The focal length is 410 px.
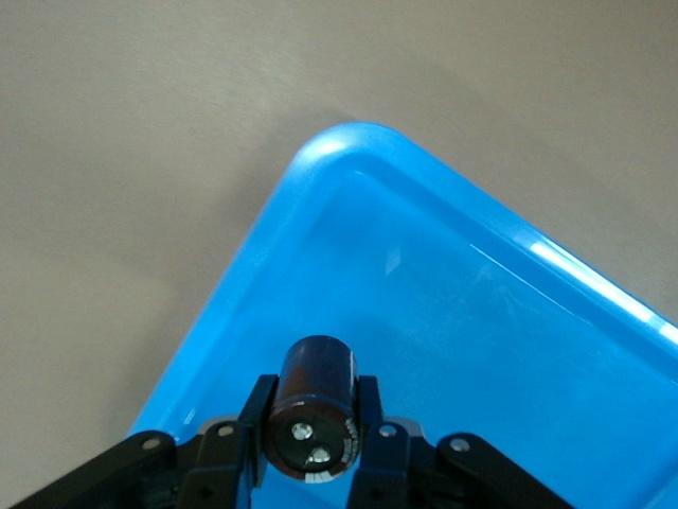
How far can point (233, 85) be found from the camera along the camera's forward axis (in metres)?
0.218

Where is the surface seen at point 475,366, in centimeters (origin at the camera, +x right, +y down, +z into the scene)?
(8.1, 6.6, 25.1)

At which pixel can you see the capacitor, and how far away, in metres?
(313, 421), 0.121 metres

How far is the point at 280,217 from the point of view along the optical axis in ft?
0.684

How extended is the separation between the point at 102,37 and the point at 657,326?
328mm

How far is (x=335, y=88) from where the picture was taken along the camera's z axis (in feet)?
0.716

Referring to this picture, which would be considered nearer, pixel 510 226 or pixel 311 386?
pixel 311 386

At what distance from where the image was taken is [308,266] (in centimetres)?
23.8

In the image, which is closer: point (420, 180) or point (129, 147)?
point (420, 180)

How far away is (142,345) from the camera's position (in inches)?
9.81

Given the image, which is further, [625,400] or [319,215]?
[625,400]

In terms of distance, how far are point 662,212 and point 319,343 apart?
0.702 ft

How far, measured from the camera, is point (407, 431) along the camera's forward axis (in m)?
0.118

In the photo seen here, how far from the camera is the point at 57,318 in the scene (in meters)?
0.245

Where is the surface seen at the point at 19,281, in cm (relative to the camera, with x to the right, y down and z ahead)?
(-19.1, 1.3, 24.0)

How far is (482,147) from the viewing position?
22.5cm

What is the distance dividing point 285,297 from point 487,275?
0.390 ft

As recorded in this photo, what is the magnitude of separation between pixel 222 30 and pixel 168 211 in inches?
3.97
